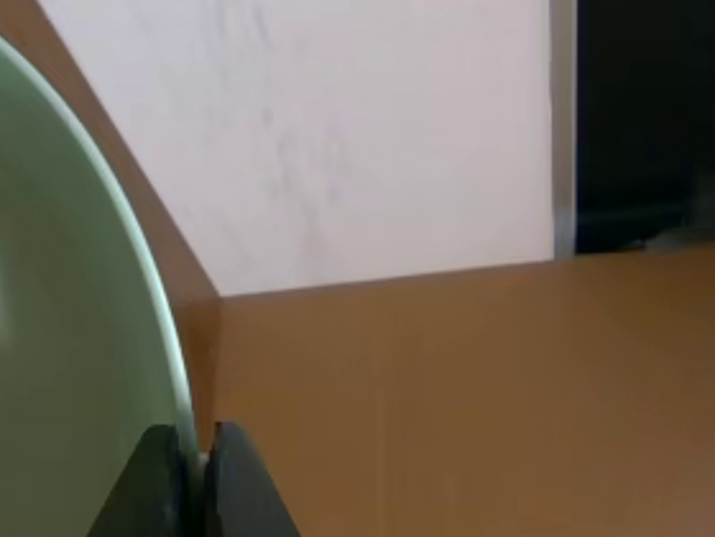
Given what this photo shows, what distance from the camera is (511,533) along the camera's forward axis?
765mm

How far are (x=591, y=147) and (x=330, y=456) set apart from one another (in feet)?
1.217

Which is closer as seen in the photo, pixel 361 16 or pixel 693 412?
pixel 361 16

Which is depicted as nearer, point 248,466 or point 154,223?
point 248,466

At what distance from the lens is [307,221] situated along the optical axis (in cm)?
82.3

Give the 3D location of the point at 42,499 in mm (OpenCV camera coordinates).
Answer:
(-50, 37, 128)

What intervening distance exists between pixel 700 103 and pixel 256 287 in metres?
0.457

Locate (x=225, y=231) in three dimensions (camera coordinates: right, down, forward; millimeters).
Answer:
(-133, -37, 827)

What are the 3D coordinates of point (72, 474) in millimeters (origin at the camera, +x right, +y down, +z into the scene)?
(-45, 33, 128)

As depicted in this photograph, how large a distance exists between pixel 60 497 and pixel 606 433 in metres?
0.727

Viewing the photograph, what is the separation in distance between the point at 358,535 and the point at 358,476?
2.08 inches

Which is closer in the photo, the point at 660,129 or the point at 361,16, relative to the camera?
the point at 361,16

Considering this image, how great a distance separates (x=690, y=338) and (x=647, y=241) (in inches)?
4.56

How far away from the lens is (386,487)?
0.800m

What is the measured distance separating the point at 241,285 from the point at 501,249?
273mm

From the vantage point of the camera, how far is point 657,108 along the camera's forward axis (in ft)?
2.464

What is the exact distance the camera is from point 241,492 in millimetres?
80

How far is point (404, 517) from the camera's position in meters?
0.784

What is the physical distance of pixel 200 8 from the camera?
584 millimetres

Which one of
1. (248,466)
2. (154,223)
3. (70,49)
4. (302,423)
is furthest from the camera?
(302,423)

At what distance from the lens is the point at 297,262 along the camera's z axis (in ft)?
2.901

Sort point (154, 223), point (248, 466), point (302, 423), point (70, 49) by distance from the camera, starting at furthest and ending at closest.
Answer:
1. point (302, 423)
2. point (154, 223)
3. point (70, 49)
4. point (248, 466)

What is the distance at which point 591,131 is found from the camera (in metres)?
0.765
